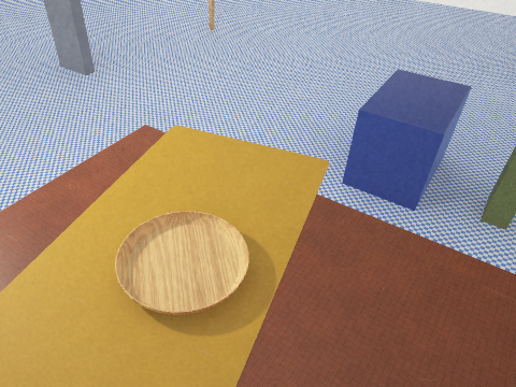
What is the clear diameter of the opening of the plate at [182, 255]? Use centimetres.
18
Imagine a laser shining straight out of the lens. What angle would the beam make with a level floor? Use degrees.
39
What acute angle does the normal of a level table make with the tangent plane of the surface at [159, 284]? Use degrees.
90
